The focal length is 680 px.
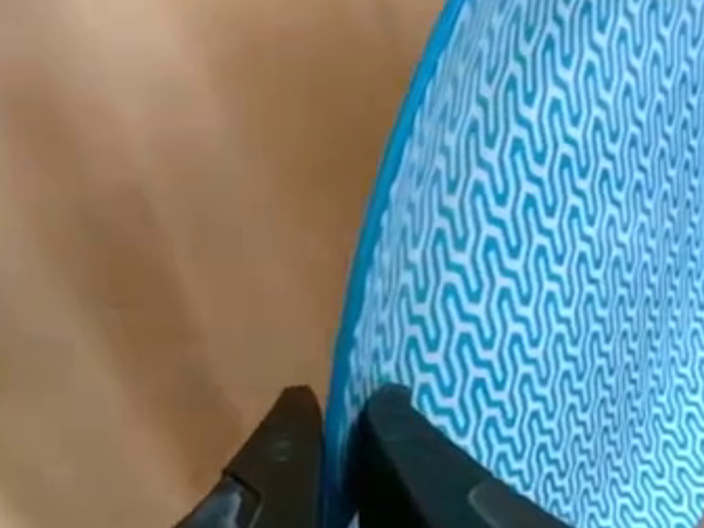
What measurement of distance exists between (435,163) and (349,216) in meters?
0.060

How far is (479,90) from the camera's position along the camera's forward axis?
10.8 centimetres

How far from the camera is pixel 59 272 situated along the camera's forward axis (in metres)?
0.134

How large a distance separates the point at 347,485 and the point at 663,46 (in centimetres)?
10.4

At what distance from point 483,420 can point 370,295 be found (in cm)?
4.3

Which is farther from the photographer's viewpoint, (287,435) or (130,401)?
(130,401)

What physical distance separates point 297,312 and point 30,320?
0.060 m

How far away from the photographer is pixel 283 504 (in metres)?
0.065

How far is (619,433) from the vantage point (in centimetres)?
15.0

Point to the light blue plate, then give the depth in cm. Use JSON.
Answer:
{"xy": [611, 241], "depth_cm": 13.8}

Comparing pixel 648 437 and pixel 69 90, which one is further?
pixel 648 437

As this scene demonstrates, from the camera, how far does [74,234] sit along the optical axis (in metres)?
0.134

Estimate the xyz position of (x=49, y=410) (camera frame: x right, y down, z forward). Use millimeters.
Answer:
(-64, 31, 137)

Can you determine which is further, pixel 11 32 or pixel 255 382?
pixel 255 382

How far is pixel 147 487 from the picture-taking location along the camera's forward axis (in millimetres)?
150

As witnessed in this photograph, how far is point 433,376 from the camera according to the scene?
0.110 metres

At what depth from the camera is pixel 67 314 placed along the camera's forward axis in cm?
13.6

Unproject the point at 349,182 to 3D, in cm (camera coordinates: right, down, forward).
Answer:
(-0.1, -1.9, 16.1)
